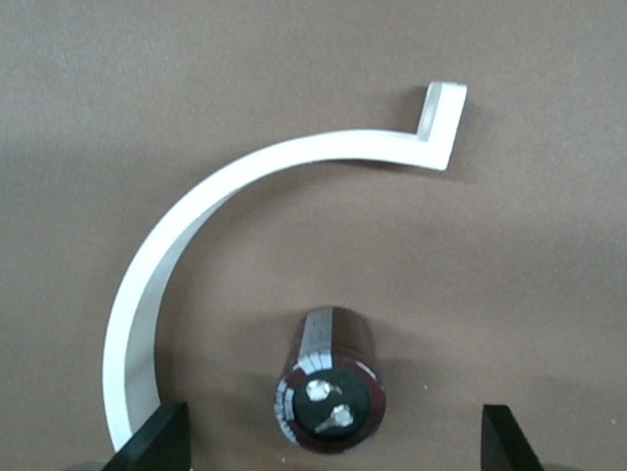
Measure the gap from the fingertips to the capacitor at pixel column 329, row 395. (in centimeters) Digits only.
3.7
